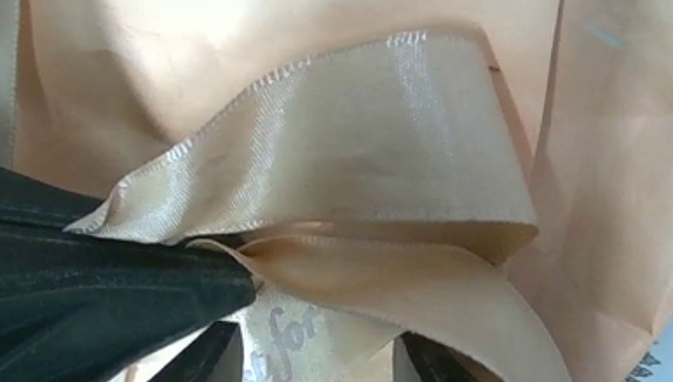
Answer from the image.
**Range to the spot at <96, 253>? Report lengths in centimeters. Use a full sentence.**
Relative to the camera, the spot at <96, 253> sits at a depth of 12.4 cm.

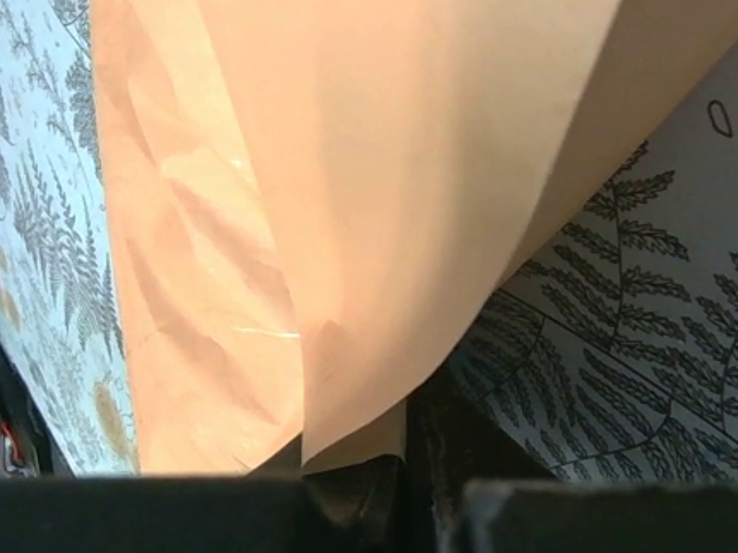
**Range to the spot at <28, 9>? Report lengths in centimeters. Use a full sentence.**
Relative to the camera, the spot at <28, 9> sits at a depth of 30.6 cm.

